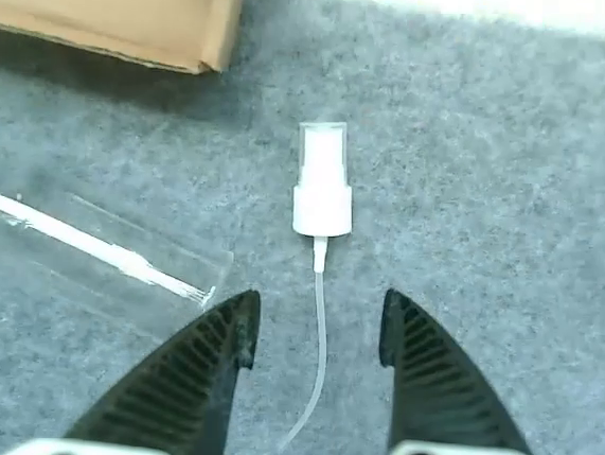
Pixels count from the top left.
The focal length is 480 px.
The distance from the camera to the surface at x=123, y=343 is 21 cm.
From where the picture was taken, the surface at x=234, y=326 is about 11 cm away.
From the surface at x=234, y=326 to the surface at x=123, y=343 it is 12 cm.
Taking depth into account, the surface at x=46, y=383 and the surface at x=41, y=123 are 12 cm apart.
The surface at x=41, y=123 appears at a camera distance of 18 cm.
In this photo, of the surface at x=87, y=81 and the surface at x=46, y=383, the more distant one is the surface at x=46, y=383.
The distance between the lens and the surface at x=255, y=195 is 19 cm.
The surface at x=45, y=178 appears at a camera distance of 19 cm.
